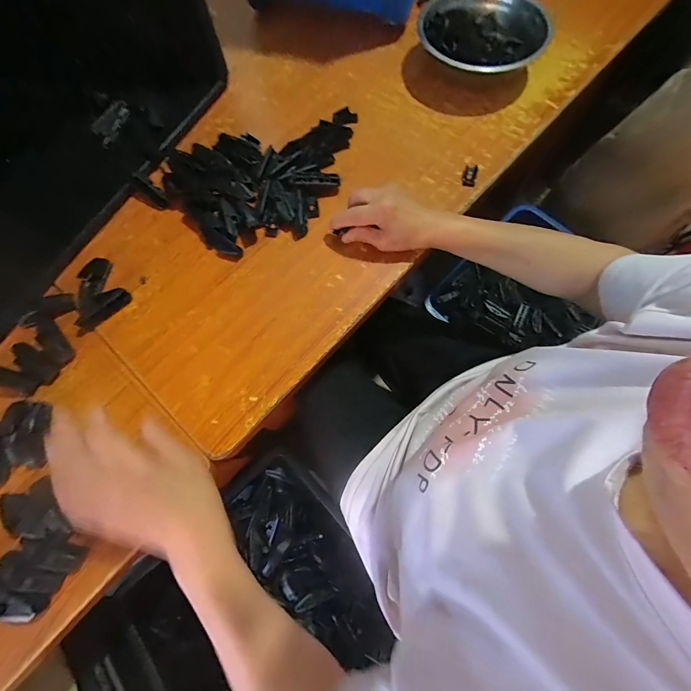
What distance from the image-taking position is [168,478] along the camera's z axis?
0.260 m

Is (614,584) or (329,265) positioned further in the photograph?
(329,265)

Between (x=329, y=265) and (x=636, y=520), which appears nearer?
(x=636, y=520)

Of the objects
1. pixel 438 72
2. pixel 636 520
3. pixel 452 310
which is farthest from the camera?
pixel 452 310

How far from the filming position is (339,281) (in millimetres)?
428

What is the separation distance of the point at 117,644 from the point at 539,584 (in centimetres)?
75.4

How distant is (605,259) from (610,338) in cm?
16.6

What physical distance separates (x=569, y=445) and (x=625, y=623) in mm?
88

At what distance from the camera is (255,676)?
24.5 centimetres

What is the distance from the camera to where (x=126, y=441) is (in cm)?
26.1

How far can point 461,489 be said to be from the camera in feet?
0.829

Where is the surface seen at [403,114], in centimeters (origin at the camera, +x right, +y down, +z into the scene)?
(9.6, -38.3, 51.7)

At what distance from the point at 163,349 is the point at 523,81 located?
0.716 metres

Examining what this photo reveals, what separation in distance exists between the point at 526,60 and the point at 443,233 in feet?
1.172

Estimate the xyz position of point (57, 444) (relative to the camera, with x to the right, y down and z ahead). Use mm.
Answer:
(-251, 86, 271)

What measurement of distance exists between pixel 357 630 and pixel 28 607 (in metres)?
0.475

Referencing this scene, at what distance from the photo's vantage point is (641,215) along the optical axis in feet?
2.537

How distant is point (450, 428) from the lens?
322 millimetres

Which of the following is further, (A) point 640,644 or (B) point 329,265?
(B) point 329,265

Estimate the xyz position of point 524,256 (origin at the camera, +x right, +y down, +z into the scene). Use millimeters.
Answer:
(225, -112, 393)

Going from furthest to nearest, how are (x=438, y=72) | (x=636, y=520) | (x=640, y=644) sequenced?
(x=438, y=72) → (x=636, y=520) → (x=640, y=644)

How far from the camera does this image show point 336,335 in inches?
15.80

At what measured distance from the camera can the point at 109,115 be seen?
1.563ft
